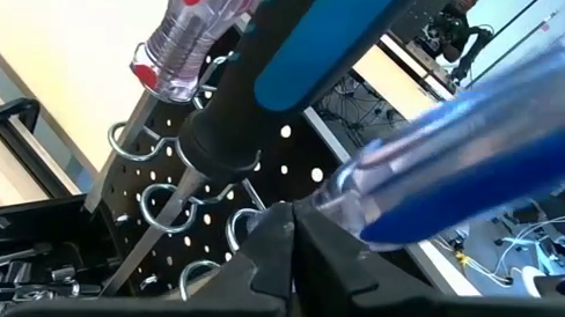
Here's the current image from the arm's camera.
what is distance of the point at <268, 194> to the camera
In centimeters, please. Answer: About 18 centimeters
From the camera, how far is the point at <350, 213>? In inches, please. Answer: About 4 inches
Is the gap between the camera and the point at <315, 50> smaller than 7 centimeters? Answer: No
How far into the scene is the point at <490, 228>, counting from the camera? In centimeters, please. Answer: About 364 centimeters
